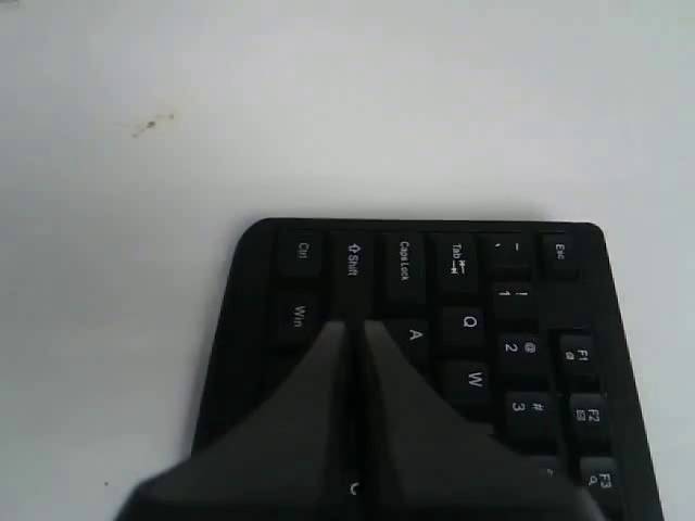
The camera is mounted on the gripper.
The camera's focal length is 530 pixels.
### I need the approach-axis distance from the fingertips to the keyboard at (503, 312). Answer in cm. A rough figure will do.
6

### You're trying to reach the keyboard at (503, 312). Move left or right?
right

